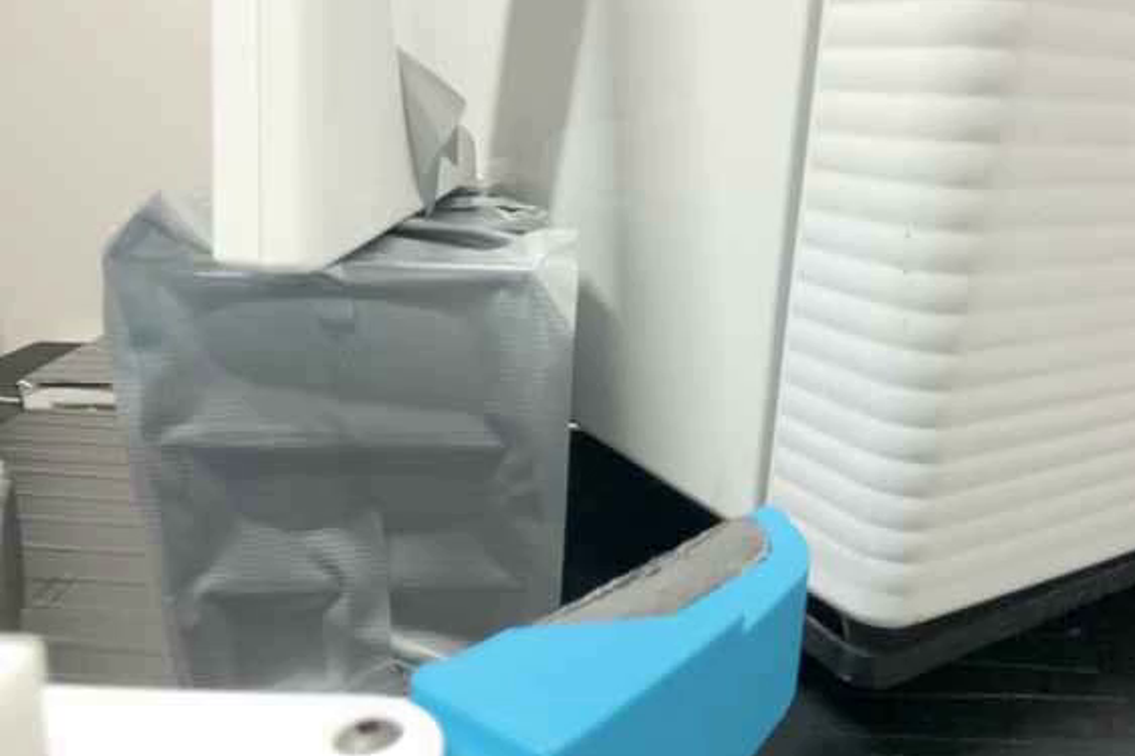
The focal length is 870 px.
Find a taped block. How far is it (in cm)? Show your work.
Location: (365, 456)
Endpoints: (129, 449), (564, 443)
Size in the image = √((564 − 129)² + (449 − 443)²) = 435 px
True size ≈ 9.1 cm
Distance = focal length × true size / size in the image = 870 × 9.1 / 435 = 18.2 cm
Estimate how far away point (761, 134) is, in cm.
18.9
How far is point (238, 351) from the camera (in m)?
0.18
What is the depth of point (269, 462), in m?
0.19
